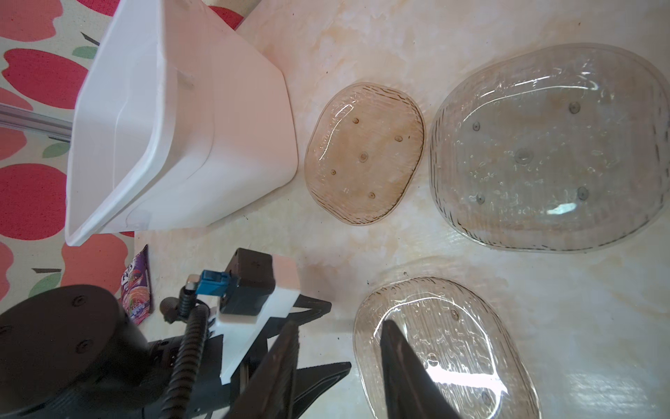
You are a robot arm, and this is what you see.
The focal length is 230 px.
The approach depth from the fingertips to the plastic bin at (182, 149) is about 13.9 centimetres.
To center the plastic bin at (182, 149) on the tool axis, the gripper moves 13.2 centimetres to the left and 3.3 centimetres up.
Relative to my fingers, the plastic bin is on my left.
